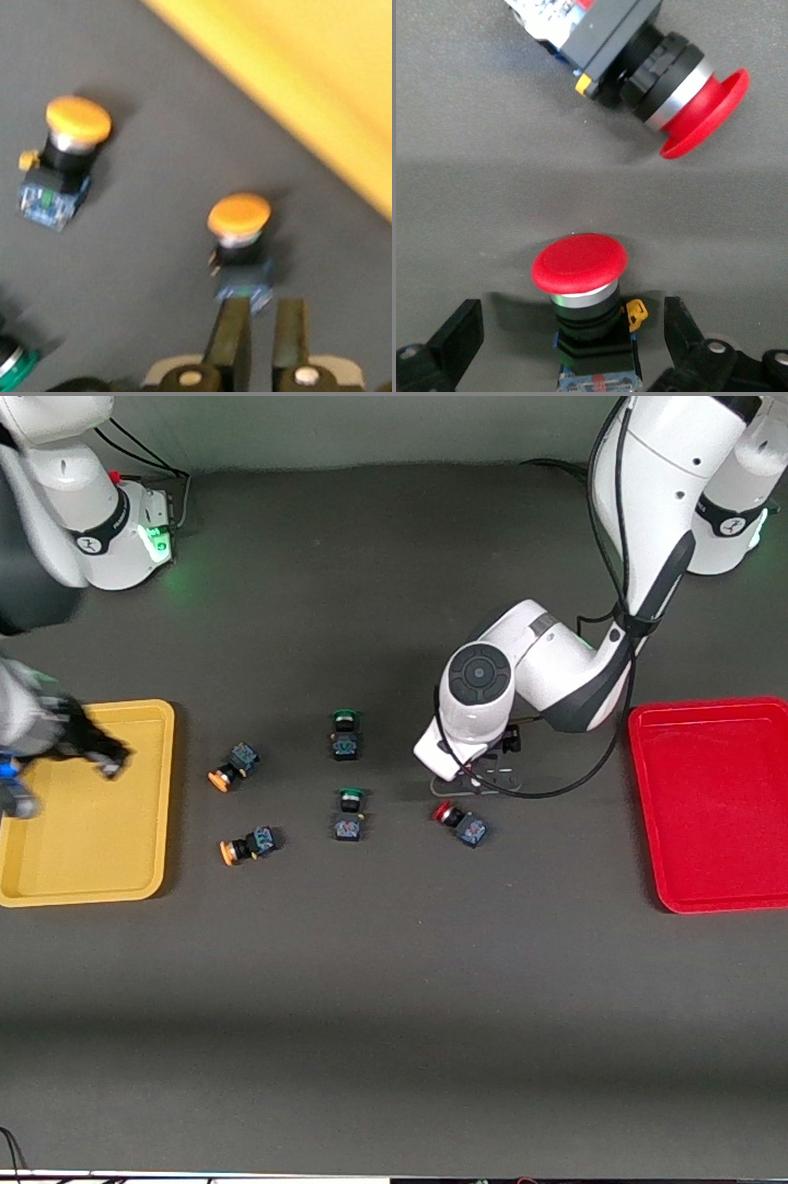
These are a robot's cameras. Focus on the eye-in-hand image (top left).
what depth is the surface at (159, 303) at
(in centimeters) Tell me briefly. The depth of the surface at (159, 303) is 45.3 centimeters.
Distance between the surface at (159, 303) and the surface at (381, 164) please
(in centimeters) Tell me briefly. The real-world distance between the surface at (159, 303) and the surface at (381, 164) is approximately 19.3 centimeters.
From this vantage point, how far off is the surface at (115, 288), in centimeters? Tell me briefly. The surface at (115, 288) has a depth from the camera of 45.0 centimeters.
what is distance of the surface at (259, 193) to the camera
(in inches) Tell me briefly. The surface at (259, 193) sits 16.0 inches from the camera.
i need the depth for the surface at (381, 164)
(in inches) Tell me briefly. The surface at (381, 164) sits 14.6 inches from the camera.
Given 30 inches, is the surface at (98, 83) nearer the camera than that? yes
